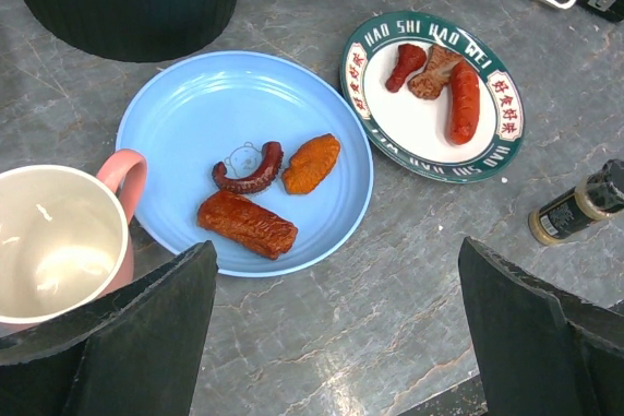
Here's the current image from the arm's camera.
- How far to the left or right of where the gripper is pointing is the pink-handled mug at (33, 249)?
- 7.4 in to the left
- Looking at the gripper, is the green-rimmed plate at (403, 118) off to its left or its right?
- right
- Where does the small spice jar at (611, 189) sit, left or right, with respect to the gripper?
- right
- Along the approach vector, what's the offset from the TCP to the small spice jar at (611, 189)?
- 6.2 in
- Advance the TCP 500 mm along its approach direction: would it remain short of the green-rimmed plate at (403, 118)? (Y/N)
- N
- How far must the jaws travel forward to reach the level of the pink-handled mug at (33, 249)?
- 3.0 in
